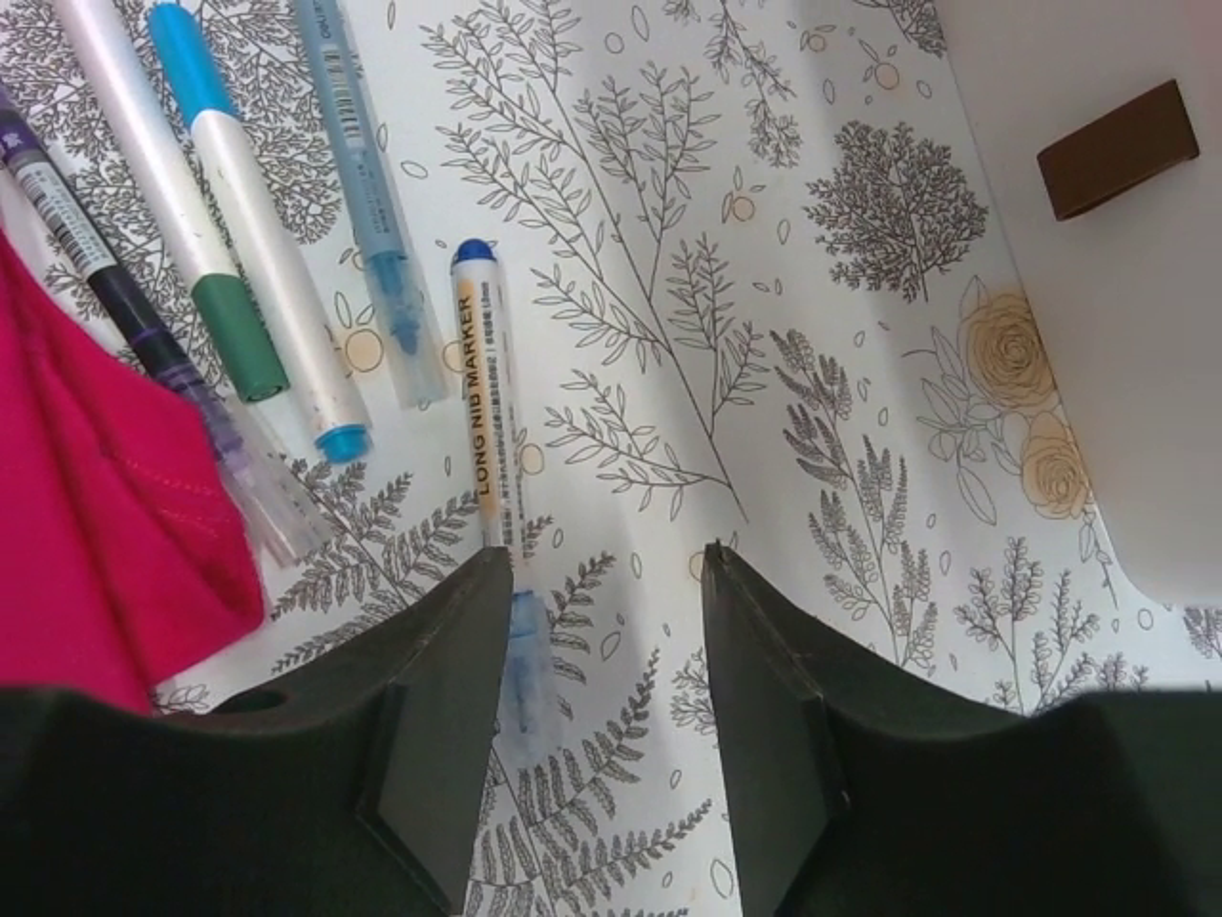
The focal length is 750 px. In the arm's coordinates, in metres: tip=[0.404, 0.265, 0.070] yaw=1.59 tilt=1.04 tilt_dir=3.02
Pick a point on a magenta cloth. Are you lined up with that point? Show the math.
Magenta cloth: pixel (128, 577)
Going straight down, the gripper lands at: (560, 568)
Offset right in the picture: about -0.099 m
Offset up in the picture: about -0.004 m
Picture right, in the arm's axes = (cos(yaw), sin(yaw)) = (cos(1.59), sin(1.59)) = (-0.019, 1.000)
Picture up, in the arm's axes = (-sin(yaw), cos(yaw)) = (-1.000, -0.019)
Move = offset right * picture right + offset up * picture up = -0.099 * (-0.019, 1.000) + (-0.004) * (-1.000, -0.019) = (0.006, -0.099) m
Target = tip + move = (0.404, 0.265) + (0.006, -0.099) = (0.410, 0.166) m
Length of the move = sqrt(0.006^2 + (-0.099)^2) = 0.099 m
Lined up (within 0.02 m)? 0.099 >= 0.02, so no
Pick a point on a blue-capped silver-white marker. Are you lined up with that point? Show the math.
Blue-capped silver-white marker: pixel (270, 253)
Going straight down, the gripper lands at: (560, 568)
Offset right in the picture: about -0.078 m
Offset up in the picture: about 0.079 m
Picture right, in the arm's axes = (cos(yaw), sin(yaw)) = (cos(1.59), sin(1.59)) = (-0.019, 1.000)
Picture up, in the arm's axes = (-sin(yaw), cos(yaw)) = (-1.000, -0.019)
Move = offset right * picture right + offset up * picture up = -0.078 * (-0.019, 1.000) + 0.079 * (-1.000, -0.019) = (-0.078, -0.080) m
Target = tip + move = (0.404, 0.265) + (-0.078, -0.080) = (0.326, 0.185) m
Length of the move = sqrt((-0.078)^2 + (-0.080)^2) = 0.112 m
Lined up (within 0.02 m)? 0.112 >= 0.02, so no
